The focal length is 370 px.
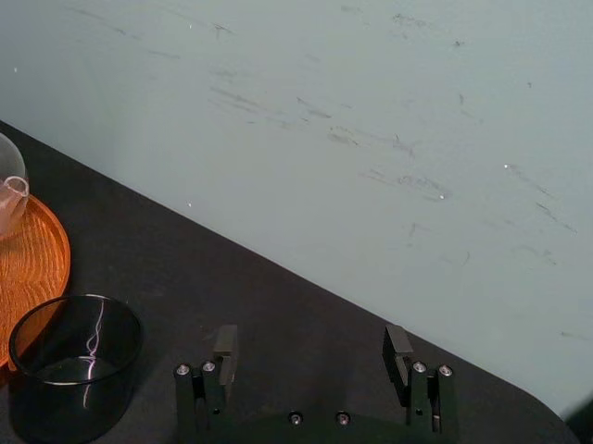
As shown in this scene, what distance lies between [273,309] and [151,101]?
287 millimetres

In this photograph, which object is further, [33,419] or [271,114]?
[271,114]

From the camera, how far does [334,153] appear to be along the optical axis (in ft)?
1.284

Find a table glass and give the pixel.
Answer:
(74, 362)

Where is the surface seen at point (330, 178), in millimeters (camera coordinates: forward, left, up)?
(402, -35, 55)

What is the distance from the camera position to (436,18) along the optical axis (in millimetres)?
322

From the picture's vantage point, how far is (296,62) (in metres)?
0.372

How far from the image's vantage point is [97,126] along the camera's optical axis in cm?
47.0

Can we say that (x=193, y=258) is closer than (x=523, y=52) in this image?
No

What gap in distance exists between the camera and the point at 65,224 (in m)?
0.371

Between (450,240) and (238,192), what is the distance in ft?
0.808

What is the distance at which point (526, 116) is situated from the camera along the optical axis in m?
0.325

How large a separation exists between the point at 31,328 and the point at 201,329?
0.130 metres

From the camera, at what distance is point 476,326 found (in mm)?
407

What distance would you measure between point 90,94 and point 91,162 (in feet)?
0.291

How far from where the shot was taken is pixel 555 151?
327mm

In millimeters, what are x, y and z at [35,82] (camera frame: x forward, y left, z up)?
(476, 346, 191)

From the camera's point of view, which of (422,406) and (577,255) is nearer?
(422,406)
